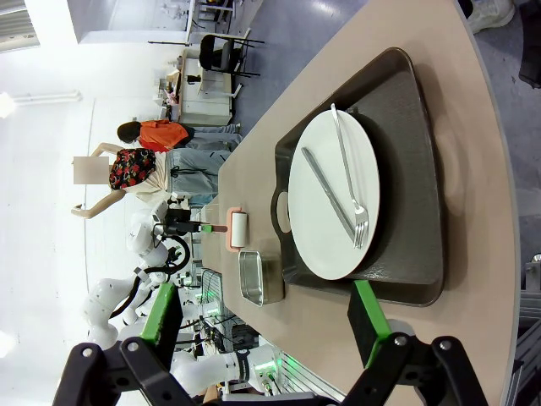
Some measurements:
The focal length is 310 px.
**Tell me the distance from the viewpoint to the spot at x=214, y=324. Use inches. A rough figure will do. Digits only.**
83

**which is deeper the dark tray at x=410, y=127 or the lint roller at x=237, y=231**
lint roller

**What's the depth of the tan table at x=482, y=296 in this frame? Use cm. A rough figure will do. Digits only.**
23

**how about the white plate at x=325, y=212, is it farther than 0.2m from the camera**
yes

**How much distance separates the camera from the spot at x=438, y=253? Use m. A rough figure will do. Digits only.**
0.29

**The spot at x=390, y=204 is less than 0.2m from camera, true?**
no

